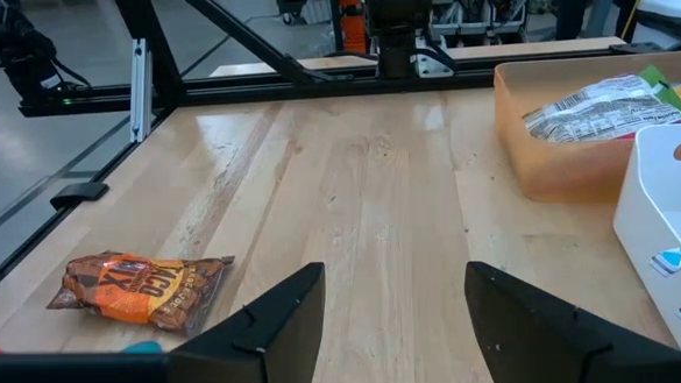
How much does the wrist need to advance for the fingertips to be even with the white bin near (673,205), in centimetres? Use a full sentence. Depth-wise, along the approach, the white bin near (673,205) lies in front of the fingers by 19.6 centimetres.
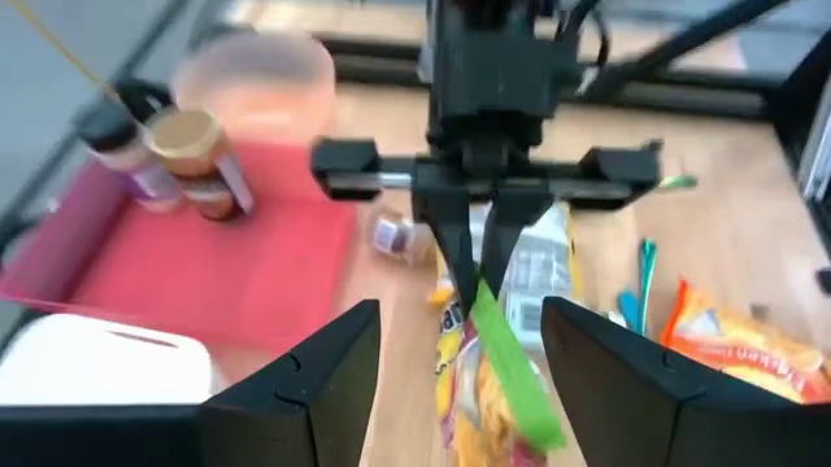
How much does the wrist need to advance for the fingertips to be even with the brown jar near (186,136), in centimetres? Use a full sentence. Depth-wise, along the approach, the brown jar near (186,136) lies in front of the fingers by 25.7 centimetres.
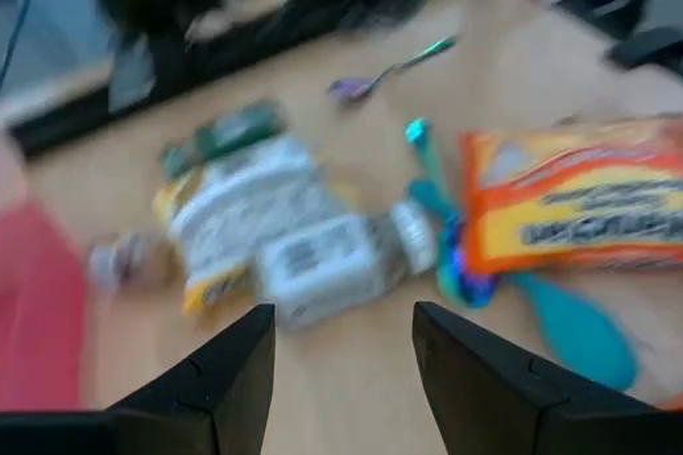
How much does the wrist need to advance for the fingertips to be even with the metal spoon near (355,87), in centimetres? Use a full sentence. Depth-wise, along the approach, the metal spoon near (355,87) lies in front of the fingers by 32.9 centimetres.
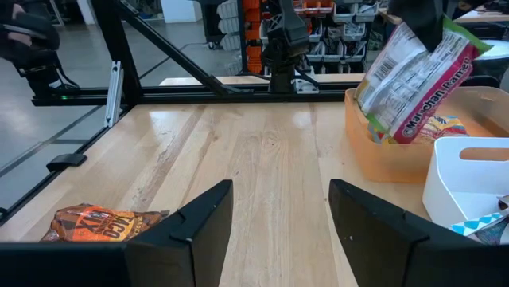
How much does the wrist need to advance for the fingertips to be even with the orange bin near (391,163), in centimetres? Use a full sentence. Depth-wise, along the approach, the orange bin near (391,163) lies in front of the fingers by 20.9 centimetres.
